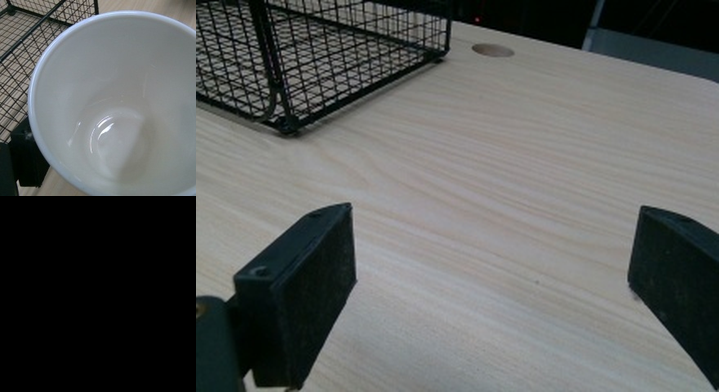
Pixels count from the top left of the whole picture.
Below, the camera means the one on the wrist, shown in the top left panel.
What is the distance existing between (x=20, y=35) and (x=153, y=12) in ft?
0.841

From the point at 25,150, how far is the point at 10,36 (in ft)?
1.010

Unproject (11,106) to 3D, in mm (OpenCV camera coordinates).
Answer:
(-114, 11, 239)

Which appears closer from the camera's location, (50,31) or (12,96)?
(12,96)

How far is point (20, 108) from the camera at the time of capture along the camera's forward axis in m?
0.240

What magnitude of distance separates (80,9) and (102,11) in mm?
46

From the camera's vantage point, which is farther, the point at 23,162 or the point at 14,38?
the point at 14,38

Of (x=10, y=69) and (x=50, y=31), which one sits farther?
(x=50, y=31)

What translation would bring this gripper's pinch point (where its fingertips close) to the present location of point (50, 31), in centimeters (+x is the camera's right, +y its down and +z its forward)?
(-10.0, -12.6, 20.8)

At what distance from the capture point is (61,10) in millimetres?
357

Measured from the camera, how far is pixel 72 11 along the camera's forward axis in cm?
35.4

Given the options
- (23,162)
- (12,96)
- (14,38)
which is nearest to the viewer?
(23,162)

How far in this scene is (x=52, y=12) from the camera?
7.14 inches

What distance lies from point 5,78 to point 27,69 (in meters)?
0.033

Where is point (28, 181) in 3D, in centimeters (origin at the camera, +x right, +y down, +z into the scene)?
(-2.9, 3.6, 7.6)

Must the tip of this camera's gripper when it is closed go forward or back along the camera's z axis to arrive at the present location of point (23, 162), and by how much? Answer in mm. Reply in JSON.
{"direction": "back", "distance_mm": 38}

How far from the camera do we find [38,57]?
28.8cm

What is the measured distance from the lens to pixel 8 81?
264mm

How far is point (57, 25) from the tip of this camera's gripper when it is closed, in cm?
27.5

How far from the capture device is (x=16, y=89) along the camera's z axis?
10.00 inches

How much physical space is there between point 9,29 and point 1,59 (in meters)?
0.218

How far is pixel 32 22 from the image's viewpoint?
13.32 inches

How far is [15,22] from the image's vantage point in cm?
34.1

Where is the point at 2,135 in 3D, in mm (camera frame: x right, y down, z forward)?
(-115, 46, 220)

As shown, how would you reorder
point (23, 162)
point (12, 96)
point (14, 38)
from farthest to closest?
point (14, 38) → point (12, 96) → point (23, 162)

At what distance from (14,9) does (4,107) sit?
225 millimetres
